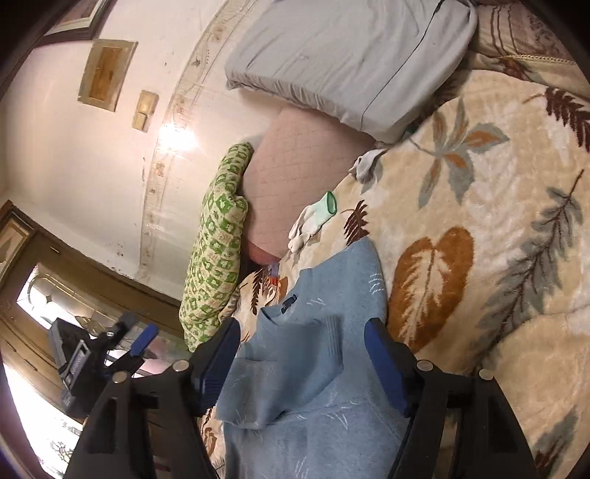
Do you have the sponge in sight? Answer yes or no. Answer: No.
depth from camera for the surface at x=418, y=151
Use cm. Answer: 27.4 cm.
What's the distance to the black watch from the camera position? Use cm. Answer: I'd need a view that shows the black watch, and this one doesn't.
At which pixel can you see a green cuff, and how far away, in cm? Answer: x=326, y=206, 46.6 cm
